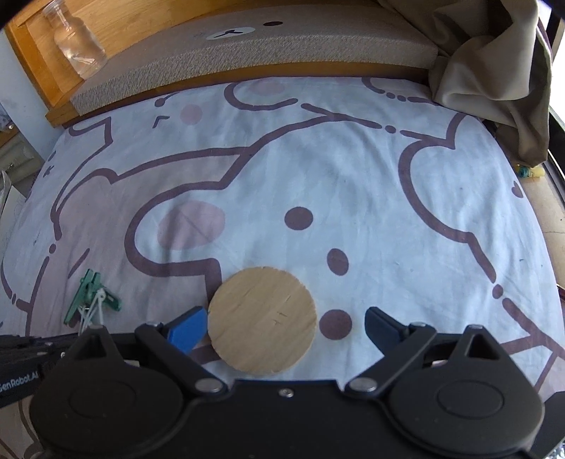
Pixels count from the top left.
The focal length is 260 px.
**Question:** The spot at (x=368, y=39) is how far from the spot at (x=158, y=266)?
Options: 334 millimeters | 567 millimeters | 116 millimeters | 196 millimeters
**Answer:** 334 millimeters

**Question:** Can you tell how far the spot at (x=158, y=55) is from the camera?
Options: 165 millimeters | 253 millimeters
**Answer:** 253 millimeters

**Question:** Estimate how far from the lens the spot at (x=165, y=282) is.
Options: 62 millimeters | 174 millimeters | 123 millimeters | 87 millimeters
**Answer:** 174 millimeters

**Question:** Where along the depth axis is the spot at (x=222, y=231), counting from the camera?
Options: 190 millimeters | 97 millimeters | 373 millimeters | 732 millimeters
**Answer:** 190 millimeters

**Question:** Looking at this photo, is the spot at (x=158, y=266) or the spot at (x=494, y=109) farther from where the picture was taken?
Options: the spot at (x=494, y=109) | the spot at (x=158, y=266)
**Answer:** the spot at (x=494, y=109)

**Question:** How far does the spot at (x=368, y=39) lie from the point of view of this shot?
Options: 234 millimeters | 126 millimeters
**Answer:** 234 millimeters

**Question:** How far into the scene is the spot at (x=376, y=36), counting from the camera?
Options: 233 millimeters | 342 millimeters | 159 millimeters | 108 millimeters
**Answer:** 233 millimeters

